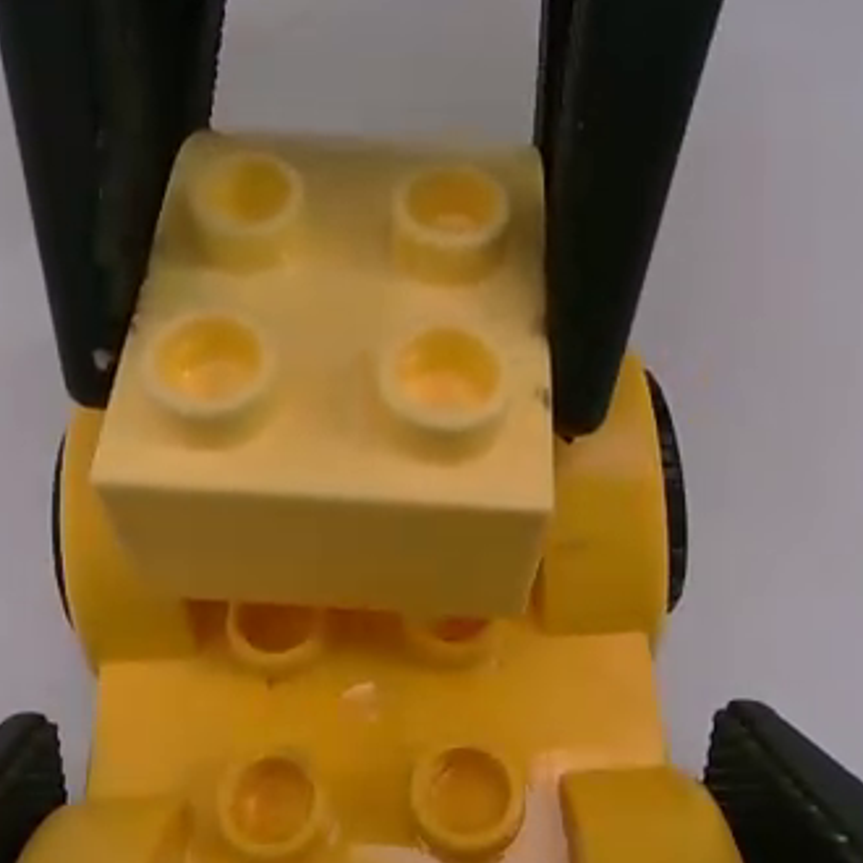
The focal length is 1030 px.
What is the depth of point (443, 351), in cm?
7.5
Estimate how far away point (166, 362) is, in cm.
7.4
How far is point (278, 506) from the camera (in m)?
0.07
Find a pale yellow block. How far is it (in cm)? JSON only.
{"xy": [302, 451], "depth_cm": 7.1}
